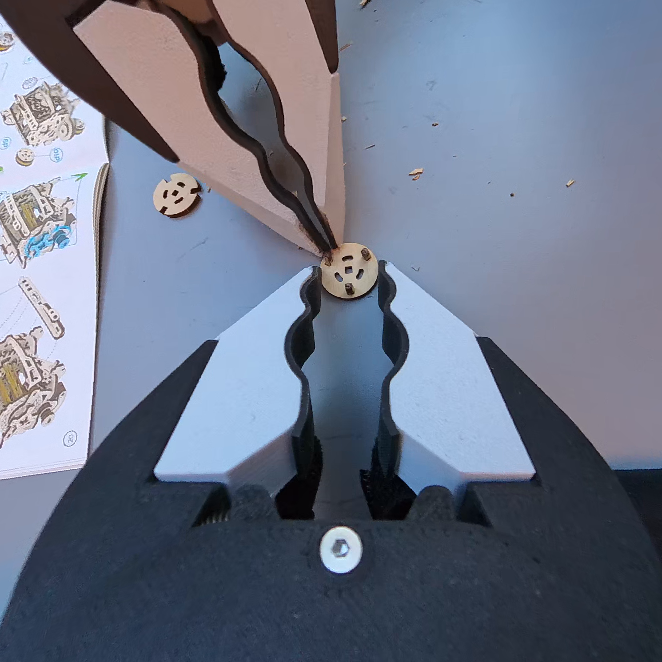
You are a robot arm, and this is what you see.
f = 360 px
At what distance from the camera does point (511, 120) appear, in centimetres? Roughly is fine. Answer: 15 cm
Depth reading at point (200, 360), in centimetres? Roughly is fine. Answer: 9 cm
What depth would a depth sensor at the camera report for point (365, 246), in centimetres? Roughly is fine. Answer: 15 cm
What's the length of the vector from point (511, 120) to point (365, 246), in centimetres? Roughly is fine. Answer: 9 cm
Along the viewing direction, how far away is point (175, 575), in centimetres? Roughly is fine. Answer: 5 cm
